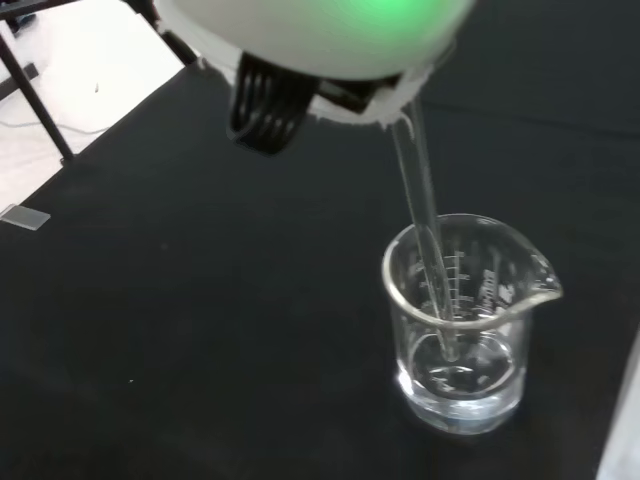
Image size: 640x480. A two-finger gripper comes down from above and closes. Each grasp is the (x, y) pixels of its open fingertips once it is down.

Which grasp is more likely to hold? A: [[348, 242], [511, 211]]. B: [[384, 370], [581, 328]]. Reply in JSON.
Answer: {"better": "B", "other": "misses"}

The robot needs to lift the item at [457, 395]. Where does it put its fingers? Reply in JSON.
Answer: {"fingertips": [[371, 303], [572, 312]]}

